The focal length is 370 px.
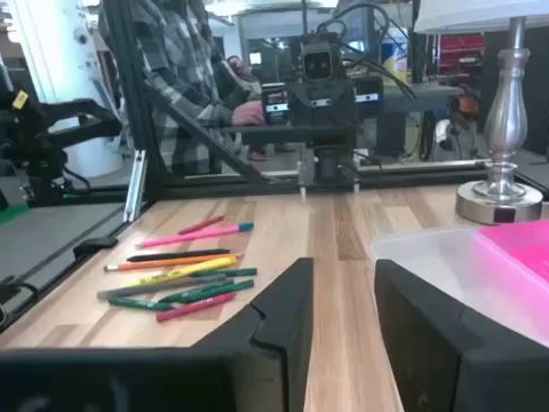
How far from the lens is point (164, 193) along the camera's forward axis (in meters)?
0.804

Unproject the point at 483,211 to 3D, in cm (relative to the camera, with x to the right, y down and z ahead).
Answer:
(31.6, 0.8, 53.2)

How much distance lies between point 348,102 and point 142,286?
38.1cm

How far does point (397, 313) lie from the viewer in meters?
0.083

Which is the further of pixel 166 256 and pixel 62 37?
pixel 62 37

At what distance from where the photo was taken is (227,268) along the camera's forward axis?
1.633ft

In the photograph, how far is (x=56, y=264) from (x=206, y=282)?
248 millimetres

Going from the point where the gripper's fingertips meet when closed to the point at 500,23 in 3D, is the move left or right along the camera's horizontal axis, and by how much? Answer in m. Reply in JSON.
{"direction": "right", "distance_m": 0.254}

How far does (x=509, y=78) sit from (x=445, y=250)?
271mm

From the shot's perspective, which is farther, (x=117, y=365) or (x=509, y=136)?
(x=509, y=136)

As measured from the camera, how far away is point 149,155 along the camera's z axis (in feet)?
2.523

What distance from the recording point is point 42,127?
80.3 centimetres

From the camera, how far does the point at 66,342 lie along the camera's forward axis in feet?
1.280

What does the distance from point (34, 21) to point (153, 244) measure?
4137 mm

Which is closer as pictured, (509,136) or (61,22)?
(509,136)

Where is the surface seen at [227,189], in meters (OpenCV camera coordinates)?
(-0.096, -0.034, 0.786)

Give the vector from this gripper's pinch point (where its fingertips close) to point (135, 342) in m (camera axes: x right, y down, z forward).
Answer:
(-0.156, 0.115, 0.269)

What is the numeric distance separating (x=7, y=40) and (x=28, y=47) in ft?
2.245

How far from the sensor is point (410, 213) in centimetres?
60.5

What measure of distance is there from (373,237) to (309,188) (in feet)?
0.799

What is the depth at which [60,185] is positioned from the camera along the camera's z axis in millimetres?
851

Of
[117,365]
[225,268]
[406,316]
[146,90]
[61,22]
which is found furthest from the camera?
[61,22]

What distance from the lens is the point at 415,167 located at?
792 millimetres

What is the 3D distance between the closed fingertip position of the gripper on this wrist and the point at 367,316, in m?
0.289

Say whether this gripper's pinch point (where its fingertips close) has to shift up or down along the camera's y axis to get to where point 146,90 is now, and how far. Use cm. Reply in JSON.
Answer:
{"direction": "up", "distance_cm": 23.9}

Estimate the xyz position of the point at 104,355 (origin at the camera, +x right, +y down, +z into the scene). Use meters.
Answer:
(-0.016, 0.014, 0.037)

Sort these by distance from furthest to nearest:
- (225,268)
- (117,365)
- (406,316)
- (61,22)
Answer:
1. (61,22)
2. (225,268)
3. (406,316)
4. (117,365)
